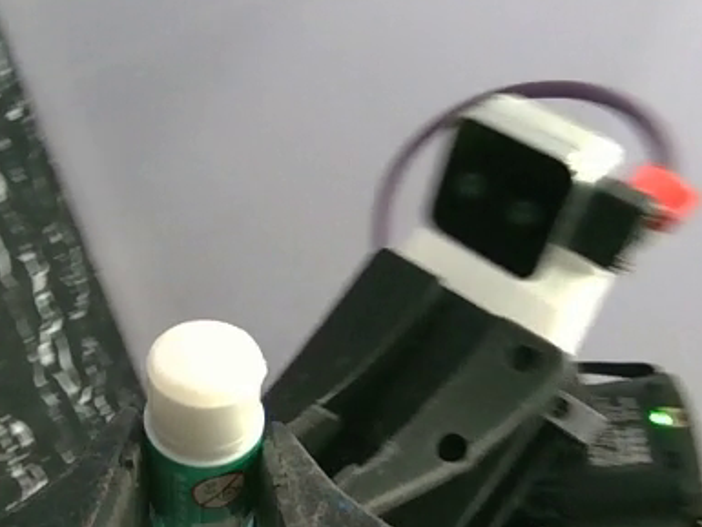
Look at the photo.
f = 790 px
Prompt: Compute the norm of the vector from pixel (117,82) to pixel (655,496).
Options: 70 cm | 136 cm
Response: 70 cm

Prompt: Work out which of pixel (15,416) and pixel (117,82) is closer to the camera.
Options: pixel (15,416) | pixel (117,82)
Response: pixel (15,416)

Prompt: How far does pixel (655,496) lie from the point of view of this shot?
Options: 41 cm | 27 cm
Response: 27 cm

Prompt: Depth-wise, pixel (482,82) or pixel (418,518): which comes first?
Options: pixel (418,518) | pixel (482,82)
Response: pixel (418,518)

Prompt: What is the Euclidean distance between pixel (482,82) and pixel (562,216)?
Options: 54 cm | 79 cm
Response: 54 cm

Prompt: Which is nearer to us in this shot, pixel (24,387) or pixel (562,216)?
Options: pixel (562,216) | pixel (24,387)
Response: pixel (562,216)

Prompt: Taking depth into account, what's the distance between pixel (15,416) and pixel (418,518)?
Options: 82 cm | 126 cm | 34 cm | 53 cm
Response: 53 cm

